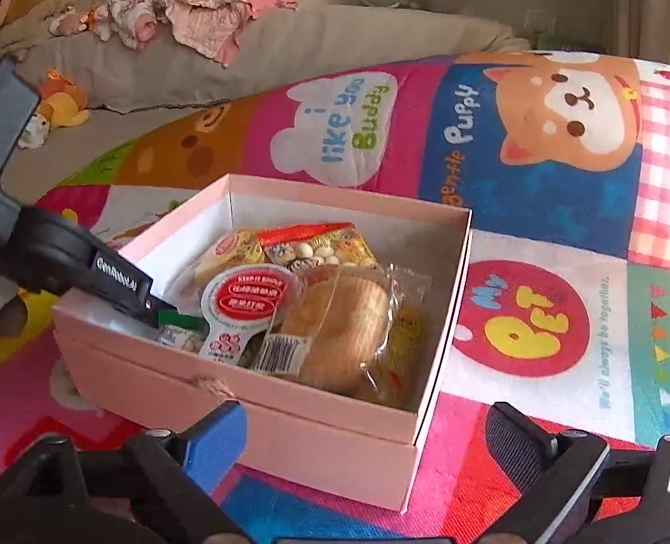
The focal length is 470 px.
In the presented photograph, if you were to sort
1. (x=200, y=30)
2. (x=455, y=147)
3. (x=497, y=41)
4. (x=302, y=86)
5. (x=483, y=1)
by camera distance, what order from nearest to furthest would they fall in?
1. (x=455, y=147)
2. (x=302, y=86)
3. (x=497, y=41)
4. (x=483, y=1)
5. (x=200, y=30)

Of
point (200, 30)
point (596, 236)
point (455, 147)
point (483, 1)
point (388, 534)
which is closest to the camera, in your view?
point (388, 534)

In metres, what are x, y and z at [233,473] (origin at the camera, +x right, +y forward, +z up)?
(-0.052, 0.216, -0.100)

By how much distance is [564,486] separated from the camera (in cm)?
6.7

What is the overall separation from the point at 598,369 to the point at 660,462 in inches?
9.35

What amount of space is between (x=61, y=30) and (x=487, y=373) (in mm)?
1943

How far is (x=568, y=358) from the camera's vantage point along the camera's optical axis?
0.286 metres

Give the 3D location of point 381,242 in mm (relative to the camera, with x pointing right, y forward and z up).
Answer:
(34, 343, 22)

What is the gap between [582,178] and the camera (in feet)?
1.201

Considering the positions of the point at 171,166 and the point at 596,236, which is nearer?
the point at 596,236

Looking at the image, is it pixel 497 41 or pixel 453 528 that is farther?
pixel 497 41

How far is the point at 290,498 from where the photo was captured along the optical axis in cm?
20.4

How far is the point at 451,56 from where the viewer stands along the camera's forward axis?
47.9cm

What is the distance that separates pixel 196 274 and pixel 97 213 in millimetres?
339

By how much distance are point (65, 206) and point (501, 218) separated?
0.569 metres

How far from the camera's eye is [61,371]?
0.876 ft

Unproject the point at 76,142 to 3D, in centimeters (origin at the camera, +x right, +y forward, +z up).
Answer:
(-69.2, 108.9, 35.3)

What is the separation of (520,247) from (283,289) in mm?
230

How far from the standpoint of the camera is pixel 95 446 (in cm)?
22.2

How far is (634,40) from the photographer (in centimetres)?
61.8

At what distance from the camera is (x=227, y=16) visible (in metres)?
1.090

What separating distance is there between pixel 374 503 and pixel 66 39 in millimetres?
1817
